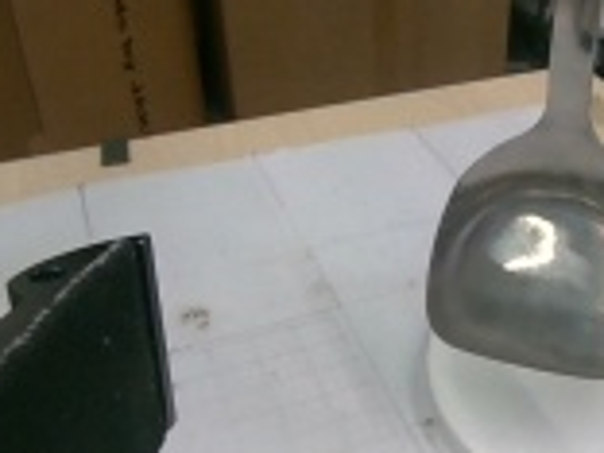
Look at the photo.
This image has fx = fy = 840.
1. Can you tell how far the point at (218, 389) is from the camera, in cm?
45.0 centimetres.
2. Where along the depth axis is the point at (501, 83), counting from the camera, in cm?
79.0 centimetres.
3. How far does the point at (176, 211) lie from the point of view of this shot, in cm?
60.4 centimetres.
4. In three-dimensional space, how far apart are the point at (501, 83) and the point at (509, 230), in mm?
525 millimetres.
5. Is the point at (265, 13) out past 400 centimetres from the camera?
No.
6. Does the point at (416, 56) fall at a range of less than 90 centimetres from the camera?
No.
